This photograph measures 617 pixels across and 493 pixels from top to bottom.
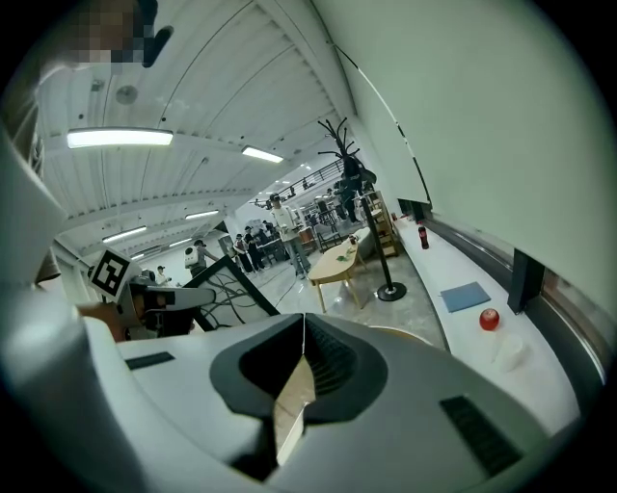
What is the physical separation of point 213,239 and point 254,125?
401.3cm

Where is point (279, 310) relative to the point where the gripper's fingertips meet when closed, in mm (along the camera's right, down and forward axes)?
(-378, 865, 1827)

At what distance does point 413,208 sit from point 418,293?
3.619ft

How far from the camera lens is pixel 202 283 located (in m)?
0.213

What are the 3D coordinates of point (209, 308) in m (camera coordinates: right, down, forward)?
(-0.154, 0.101, 0.198)

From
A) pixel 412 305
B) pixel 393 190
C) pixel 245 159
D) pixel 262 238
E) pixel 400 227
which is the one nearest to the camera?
pixel 412 305

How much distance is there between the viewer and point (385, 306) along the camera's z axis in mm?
1198

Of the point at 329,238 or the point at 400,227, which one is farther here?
the point at 329,238

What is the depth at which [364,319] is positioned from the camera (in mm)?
1172

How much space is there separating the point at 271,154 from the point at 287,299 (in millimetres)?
2777

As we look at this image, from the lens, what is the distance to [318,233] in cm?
335.8

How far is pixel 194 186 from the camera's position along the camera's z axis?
2.892m

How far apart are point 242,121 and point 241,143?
1.939 feet

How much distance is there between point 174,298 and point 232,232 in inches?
193.78

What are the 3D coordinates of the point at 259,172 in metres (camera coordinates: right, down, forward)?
(-1.372, -2.121, 3.941)

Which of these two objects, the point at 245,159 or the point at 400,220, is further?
the point at 245,159

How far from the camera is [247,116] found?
177.6 centimetres

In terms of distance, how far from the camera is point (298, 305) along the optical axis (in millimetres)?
1878

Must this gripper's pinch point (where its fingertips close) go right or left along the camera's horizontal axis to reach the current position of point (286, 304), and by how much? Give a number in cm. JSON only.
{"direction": "left", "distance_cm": 28.0}

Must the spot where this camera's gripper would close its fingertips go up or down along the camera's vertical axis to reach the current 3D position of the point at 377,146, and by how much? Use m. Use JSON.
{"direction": "up", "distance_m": 1.658}

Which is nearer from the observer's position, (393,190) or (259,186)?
(393,190)

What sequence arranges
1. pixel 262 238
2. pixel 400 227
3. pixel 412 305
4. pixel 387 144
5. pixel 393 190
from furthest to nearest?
pixel 262 238 > pixel 393 190 > pixel 400 227 > pixel 387 144 > pixel 412 305

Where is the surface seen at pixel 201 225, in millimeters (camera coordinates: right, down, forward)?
(-3621, -668, 4433)

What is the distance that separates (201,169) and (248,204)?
2108 mm

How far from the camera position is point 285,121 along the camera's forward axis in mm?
2270

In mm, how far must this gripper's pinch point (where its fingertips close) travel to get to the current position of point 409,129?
1230

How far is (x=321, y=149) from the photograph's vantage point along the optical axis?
145.42 inches
